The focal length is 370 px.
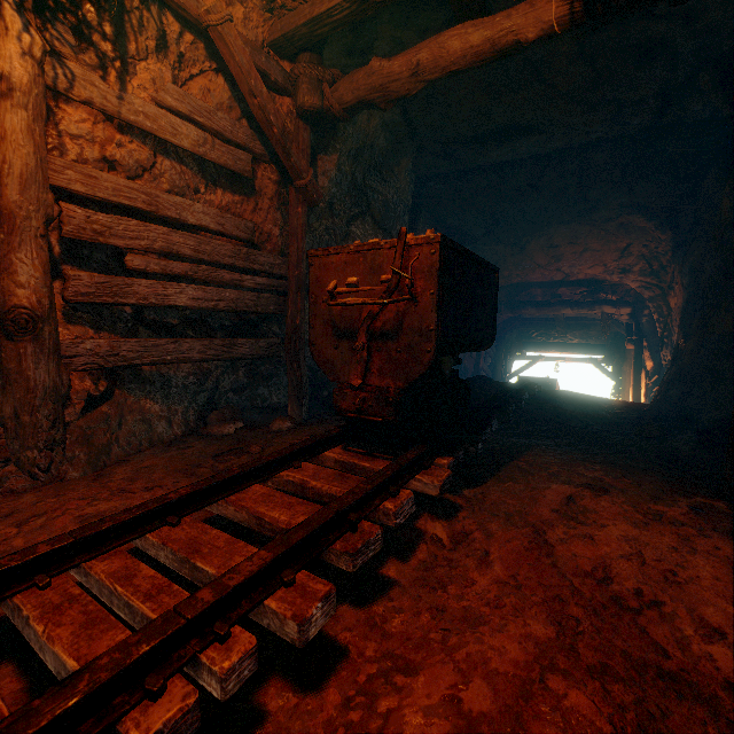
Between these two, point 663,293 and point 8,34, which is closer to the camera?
point 8,34

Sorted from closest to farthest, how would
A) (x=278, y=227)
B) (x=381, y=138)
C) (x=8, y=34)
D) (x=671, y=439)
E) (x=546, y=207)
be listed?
1. (x=8, y=34)
2. (x=671, y=439)
3. (x=278, y=227)
4. (x=381, y=138)
5. (x=546, y=207)

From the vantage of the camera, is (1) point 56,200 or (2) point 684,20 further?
(2) point 684,20

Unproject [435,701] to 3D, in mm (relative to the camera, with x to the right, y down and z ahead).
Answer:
(206, 1011, 1109)

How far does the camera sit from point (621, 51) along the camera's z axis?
14.7 feet

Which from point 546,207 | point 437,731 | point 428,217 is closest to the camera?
point 437,731

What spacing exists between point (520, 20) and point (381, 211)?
3.85 metres

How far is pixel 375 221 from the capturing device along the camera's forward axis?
6785mm

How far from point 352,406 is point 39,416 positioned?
2.07 meters

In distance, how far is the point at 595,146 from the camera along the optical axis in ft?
22.5

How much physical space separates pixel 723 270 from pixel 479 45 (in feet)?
14.2

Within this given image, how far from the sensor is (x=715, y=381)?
4.73m

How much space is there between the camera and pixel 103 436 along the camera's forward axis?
298cm

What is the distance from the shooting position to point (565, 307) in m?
10.7

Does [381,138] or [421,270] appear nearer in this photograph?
[421,270]

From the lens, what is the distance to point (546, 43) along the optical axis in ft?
10.5

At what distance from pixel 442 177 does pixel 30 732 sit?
9391 mm

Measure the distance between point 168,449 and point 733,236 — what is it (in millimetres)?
7105

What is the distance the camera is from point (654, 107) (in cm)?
534

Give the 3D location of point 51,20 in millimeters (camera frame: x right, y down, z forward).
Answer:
(-2241, -2461, 2604)

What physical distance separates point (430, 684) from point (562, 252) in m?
10.3

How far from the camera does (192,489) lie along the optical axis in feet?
5.98

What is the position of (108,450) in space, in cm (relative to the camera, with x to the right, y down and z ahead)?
(-210, 68, 299)
